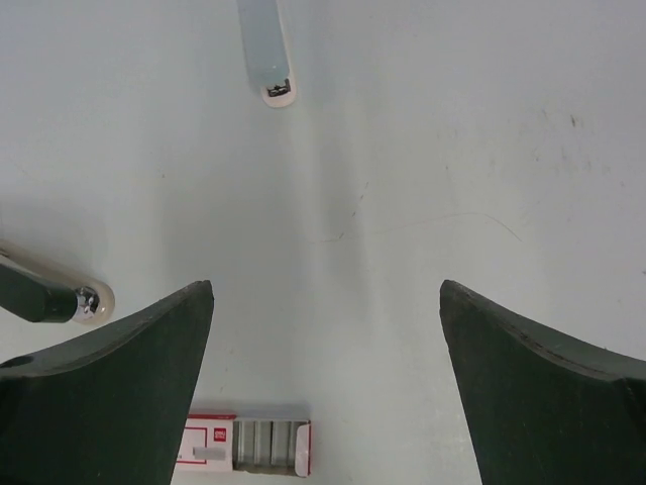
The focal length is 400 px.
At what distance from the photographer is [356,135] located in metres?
0.320

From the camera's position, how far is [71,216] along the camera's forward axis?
337 mm

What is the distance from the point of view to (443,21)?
1.060ft

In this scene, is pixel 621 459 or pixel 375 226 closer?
pixel 621 459

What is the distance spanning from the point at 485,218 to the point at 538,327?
221mm

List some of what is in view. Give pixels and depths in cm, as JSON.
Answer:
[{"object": "red-and-white staple box", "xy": [247, 445], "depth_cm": 30.1}]

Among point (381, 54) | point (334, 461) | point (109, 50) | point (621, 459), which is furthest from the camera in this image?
point (109, 50)

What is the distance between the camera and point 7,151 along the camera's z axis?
1.146ft

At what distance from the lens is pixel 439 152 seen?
31.2 cm

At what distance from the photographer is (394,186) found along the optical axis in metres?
0.313

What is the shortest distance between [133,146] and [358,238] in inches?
8.25

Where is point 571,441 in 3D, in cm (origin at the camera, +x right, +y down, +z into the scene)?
(4.4, 3.5, 7.0)

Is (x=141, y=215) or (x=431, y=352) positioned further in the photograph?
(x=141, y=215)

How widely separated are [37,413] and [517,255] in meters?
0.303

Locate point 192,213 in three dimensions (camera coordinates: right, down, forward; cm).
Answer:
(-11.2, -2.6, 32.6)

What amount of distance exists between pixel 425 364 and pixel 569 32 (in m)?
0.286

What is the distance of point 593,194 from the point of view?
297 millimetres

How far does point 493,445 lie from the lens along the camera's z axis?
0.102 m
